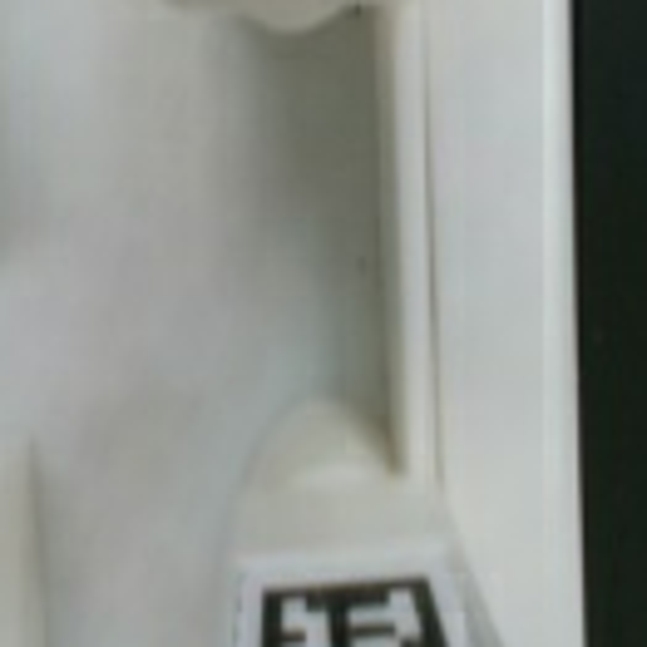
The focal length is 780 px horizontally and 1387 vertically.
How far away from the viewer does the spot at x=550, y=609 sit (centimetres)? Its depth is about 12.1 cm.
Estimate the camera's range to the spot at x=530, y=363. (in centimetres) The camera is 11.5 cm from the spot at x=530, y=363.
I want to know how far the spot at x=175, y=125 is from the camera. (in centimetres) Approximately 13.4 cm.
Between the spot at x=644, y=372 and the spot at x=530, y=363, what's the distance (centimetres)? Roughly 4.2 cm.
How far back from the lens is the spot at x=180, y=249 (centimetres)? 13.6 cm, roughly.
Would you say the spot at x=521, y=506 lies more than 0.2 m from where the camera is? no
